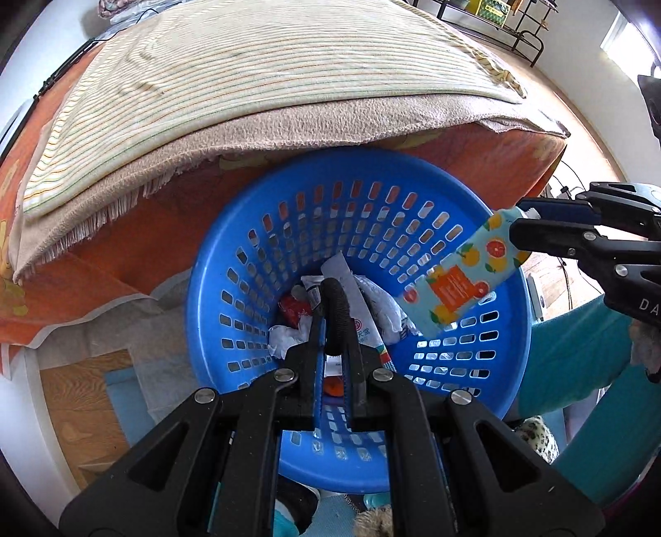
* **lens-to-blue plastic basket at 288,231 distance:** 247 mm
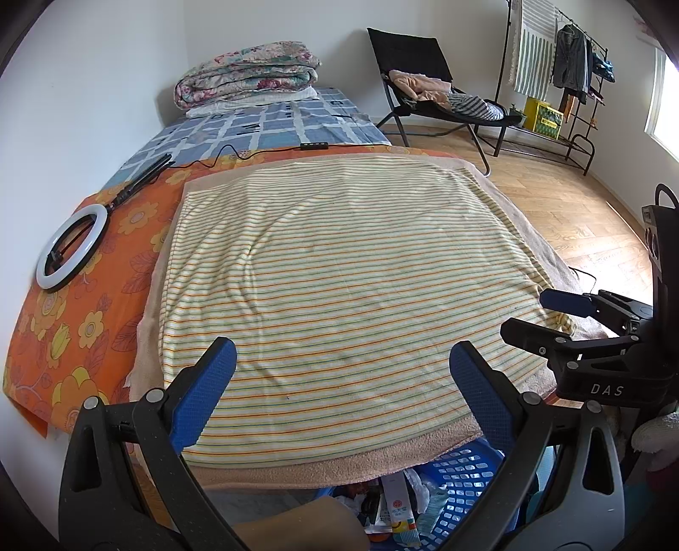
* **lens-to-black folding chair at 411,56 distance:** 1213 mm
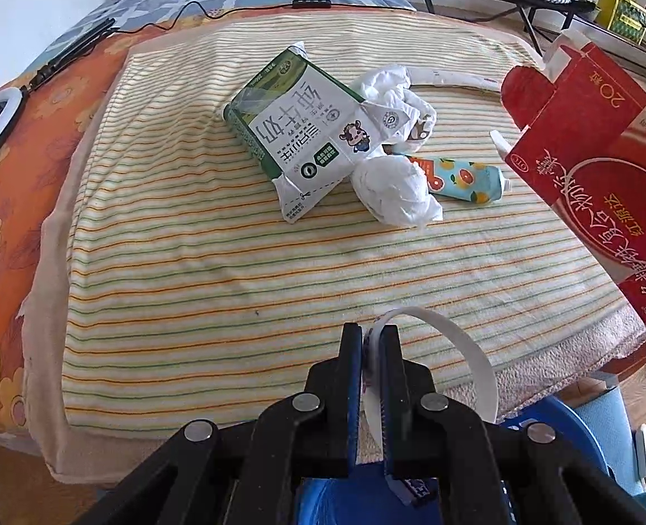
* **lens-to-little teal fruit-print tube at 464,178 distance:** 233 mm
